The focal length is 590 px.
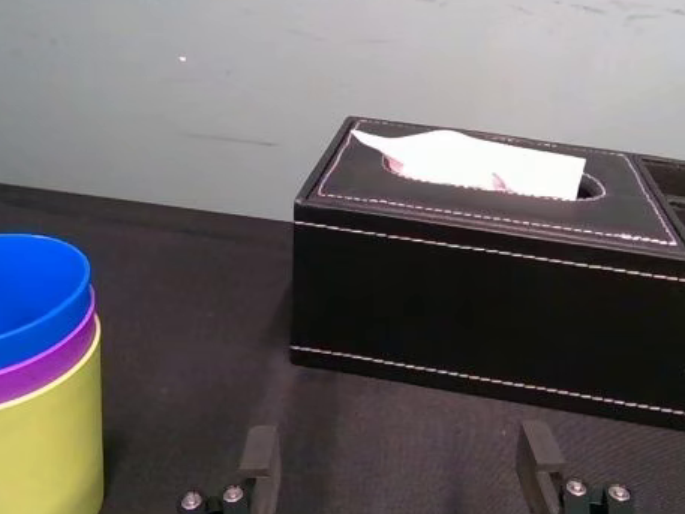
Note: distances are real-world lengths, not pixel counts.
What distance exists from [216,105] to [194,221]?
0.959 feet

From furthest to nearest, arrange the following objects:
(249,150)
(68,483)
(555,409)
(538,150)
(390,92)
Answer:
(249,150) > (390,92) > (538,150) > (555,409) > (68,483)

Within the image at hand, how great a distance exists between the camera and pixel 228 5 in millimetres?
623

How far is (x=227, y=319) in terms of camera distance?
0.341 m

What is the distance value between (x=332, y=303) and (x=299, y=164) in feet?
1.429

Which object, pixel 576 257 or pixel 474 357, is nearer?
pixel 576 257

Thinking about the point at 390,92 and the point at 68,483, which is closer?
the point at 68,483

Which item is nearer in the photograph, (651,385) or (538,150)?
(651,385)

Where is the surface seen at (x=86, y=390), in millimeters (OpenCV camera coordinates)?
(-83, 43, 193)

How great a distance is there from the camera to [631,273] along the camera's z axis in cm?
24.9

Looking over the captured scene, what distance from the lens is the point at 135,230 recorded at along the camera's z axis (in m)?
0.417

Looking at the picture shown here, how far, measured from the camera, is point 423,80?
62.4 cm

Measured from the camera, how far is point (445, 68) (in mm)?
614

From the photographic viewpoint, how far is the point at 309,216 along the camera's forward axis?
0.264 metres

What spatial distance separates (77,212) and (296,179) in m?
0.316

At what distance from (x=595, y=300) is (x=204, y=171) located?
1.838ft

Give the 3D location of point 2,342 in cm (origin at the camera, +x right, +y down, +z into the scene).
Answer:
(-9.1, 2.3, 16.0)

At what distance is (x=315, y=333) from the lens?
11.75 inches

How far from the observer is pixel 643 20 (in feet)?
1.831

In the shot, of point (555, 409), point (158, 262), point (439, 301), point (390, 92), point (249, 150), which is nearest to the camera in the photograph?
point (439, 301)

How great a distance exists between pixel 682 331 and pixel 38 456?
26.0 cm

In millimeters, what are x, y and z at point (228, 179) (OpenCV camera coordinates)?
(-139, -96, 727)

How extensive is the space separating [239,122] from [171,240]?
0.313 meters
